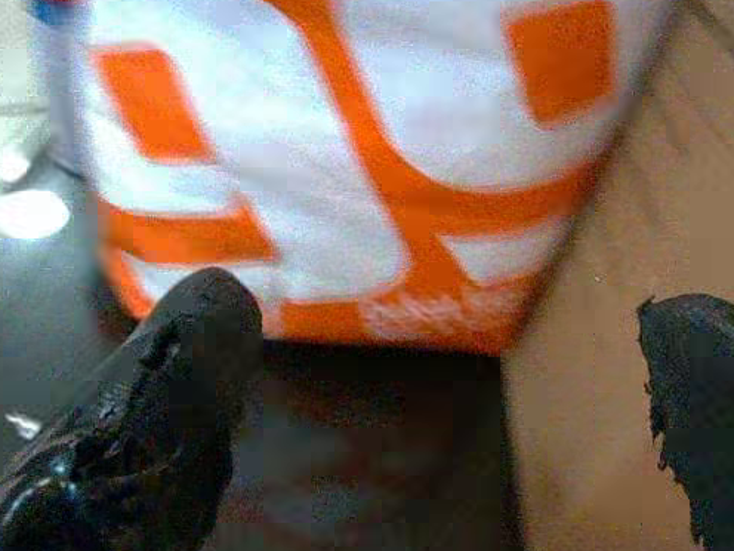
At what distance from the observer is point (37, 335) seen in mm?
377

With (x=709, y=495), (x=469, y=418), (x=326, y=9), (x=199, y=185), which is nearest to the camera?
(x=709, y=495)

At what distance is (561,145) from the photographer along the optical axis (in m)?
0.257

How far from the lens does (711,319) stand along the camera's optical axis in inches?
3.21

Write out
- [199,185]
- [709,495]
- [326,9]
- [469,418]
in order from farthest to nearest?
1. [469,418]
2. [199,185]
3. [326,9]
4. [709,495]

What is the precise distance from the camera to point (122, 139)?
0.948ft

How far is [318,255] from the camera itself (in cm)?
30.6

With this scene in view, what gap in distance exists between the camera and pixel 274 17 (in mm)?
234

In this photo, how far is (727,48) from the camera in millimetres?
212

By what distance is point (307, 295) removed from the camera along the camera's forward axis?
1.067 ft

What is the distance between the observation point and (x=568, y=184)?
27.4 centimetres

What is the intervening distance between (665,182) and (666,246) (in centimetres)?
2.8

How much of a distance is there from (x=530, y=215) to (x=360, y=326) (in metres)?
0.115

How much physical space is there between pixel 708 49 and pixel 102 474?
0.826 ft

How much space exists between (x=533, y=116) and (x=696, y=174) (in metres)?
0.067

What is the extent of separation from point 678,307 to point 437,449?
28.0 centimetres

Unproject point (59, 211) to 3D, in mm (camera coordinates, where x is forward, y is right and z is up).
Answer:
(465, -230, 49)

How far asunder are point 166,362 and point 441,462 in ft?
0.970

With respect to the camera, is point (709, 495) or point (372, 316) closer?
point (709, 495)

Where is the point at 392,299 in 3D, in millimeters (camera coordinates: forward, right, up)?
(325, 14, -13)

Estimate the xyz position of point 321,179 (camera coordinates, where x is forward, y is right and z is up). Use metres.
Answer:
(0.276, -0.020, 0.044)

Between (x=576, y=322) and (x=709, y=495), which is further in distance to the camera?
(x=576, y=322)
